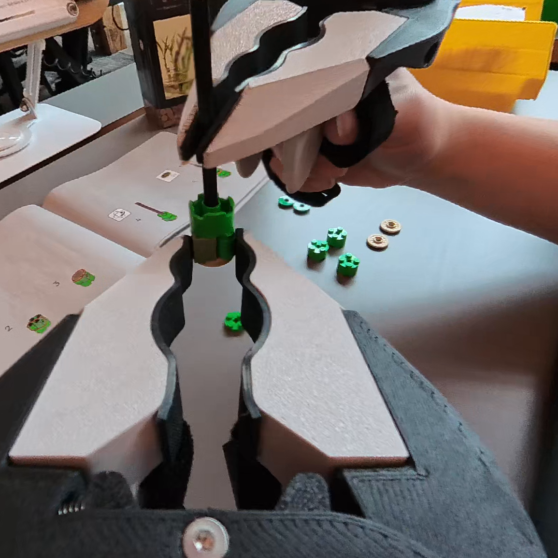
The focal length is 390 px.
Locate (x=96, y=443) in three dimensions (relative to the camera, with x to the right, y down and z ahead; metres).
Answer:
(-0.032, 0.028, 0.062)

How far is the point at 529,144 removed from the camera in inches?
10.48

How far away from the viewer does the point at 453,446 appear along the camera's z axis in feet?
0.23

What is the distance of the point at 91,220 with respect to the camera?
340mm

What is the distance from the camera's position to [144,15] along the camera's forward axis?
396 mm

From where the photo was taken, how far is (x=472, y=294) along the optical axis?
311 millimetres

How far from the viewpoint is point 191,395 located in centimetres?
23.7

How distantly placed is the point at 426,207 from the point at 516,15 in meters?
0.35

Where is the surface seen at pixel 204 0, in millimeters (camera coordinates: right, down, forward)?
(-20, -70, 95)

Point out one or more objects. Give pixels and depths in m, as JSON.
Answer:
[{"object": "black rod", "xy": [204, 93], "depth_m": 0.108}]

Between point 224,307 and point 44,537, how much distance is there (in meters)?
0.24

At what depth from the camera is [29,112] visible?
48.5 cm

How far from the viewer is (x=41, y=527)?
0.156ft
